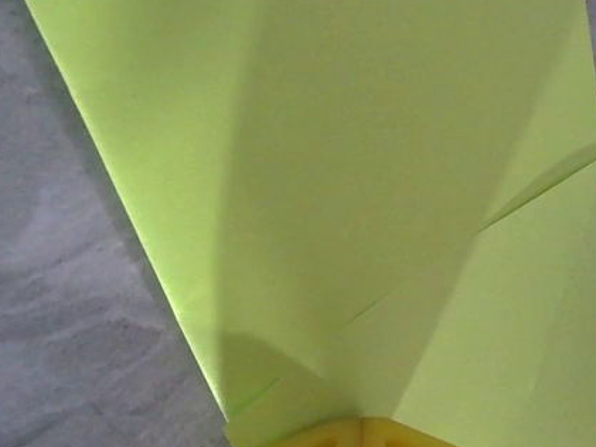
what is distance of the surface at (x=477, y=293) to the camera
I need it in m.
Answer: about 0.101 m
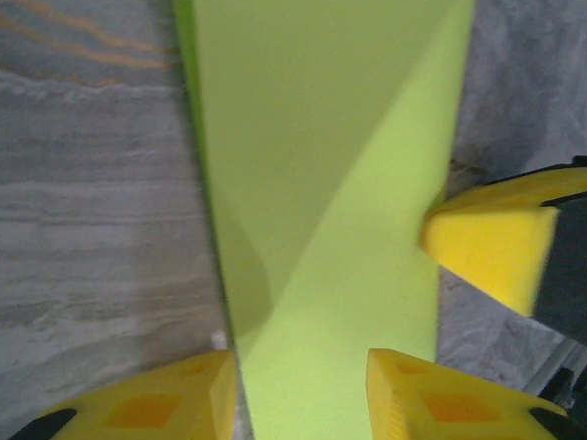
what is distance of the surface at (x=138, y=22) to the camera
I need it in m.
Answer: about 0.066 m
